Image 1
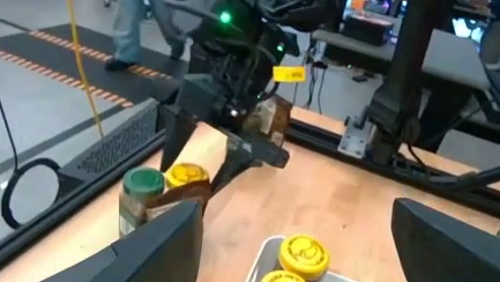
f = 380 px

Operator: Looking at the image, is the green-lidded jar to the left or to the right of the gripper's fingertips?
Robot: left
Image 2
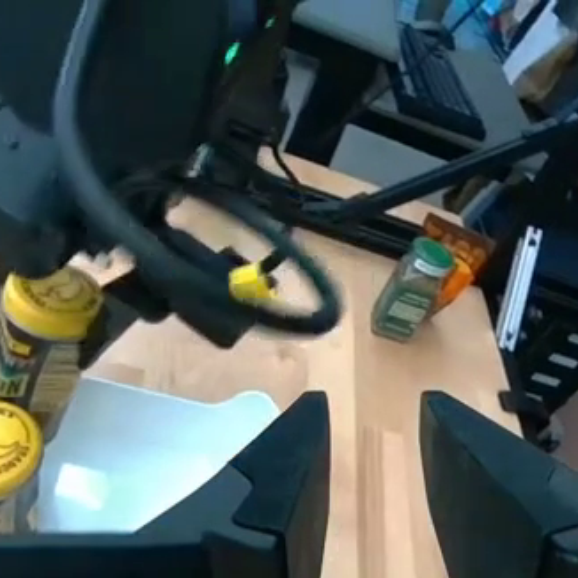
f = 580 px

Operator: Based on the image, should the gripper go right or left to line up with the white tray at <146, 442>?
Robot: left
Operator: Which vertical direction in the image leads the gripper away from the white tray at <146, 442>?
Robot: up
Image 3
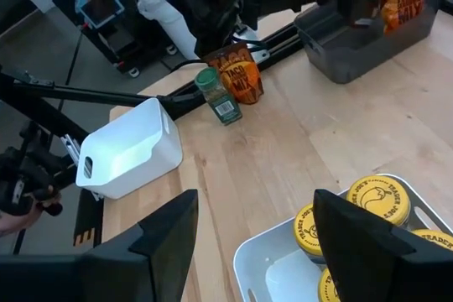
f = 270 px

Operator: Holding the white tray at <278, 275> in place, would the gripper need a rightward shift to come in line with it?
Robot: yep
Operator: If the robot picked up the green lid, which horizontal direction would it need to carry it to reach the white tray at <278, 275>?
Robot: right
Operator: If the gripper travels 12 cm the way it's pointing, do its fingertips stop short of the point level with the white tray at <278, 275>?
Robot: yep
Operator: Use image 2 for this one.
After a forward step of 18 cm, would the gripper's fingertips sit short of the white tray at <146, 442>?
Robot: yep
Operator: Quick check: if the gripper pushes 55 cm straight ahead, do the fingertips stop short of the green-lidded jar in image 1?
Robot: nope
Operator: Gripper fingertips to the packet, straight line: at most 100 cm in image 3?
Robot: yep
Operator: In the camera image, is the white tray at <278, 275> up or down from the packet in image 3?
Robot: down
